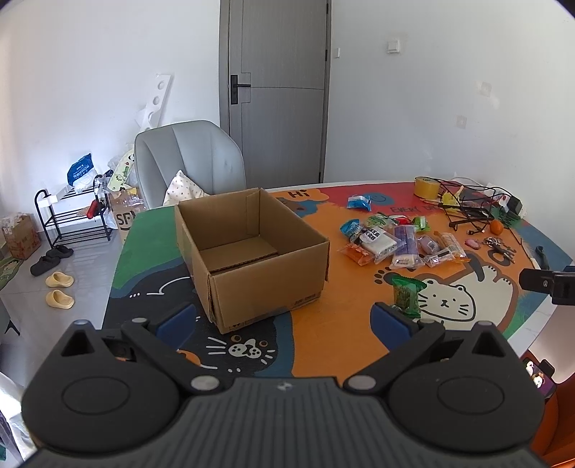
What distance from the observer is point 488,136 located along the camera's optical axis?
2.507 feet

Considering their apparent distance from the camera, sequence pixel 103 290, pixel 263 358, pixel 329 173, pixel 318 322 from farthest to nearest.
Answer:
1. pixel 329 173
2. pixel 103 290
3. pixel 318 322
4. pixel 263 358

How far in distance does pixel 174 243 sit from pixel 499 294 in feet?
2.065

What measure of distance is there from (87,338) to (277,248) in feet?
1.280

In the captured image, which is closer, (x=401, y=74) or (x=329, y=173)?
(x=401, y=74)

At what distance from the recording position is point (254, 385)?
58 millimetres

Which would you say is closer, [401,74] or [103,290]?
[401,74]

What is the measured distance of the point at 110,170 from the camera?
59.88 inches

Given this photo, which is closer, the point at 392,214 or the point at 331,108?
the point at 392,214

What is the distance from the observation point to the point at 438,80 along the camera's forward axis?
2.999 feet

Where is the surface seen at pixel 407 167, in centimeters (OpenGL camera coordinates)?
(66.0, 39.2, -128.9)

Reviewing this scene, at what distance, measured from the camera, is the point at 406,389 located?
53 mm

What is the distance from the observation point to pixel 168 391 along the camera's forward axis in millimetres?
53

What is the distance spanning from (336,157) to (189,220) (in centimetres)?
180.7

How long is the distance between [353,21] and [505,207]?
1.577m

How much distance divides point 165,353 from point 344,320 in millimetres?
307

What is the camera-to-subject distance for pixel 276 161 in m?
2.133

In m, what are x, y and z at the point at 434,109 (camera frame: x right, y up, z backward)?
(0.706, 0.616, -1.004)

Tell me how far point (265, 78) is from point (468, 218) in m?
1.749

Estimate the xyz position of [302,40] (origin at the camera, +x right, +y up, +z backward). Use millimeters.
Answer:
(141, 1549, -1653)

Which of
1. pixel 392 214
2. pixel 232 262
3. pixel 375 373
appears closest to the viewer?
pixel 375 373

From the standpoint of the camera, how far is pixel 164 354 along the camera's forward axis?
69mm

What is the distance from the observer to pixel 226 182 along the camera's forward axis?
1.087 meters
